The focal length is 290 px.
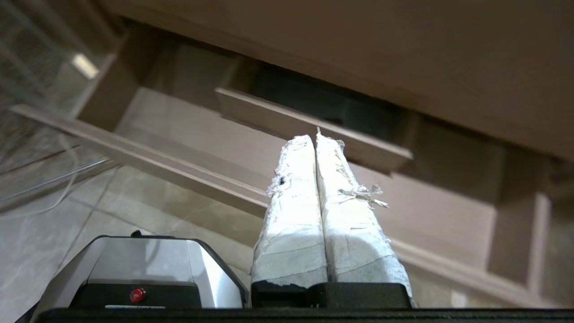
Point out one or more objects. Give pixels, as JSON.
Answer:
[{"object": "open drawer", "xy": [179, 170]}]

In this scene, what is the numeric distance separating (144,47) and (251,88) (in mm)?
280

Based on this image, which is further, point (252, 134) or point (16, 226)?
point (16, 226)

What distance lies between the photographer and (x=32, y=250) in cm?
86.2

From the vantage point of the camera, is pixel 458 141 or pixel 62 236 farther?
pixel 62 236

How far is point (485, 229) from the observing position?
62.8 cm

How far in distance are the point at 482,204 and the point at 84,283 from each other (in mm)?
900

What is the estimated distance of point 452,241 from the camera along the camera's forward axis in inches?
24.62

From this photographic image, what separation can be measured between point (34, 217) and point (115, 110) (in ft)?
1.694

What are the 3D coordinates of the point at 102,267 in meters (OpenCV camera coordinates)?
(-0.414, 0.230, 0.632)

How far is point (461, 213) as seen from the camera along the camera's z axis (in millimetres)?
637

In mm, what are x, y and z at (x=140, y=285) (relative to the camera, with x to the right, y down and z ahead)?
(-322, 266, 622)

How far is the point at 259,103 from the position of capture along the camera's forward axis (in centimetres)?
62.3

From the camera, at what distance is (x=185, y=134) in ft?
2.326

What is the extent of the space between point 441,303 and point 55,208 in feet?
3.964

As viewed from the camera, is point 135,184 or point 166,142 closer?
point 166,142

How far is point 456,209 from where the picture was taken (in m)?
0.639

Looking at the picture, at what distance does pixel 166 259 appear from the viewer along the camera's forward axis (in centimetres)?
63.5
